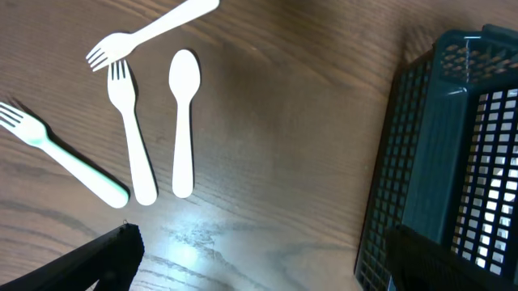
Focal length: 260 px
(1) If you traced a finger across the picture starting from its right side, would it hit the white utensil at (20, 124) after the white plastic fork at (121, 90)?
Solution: yes
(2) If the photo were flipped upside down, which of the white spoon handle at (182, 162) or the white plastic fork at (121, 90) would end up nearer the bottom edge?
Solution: the white plastic fork
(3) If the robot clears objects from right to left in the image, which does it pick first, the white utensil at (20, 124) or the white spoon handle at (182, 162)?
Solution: the white spoon handle
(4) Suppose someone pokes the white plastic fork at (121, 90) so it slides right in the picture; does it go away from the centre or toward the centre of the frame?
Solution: toward the centre
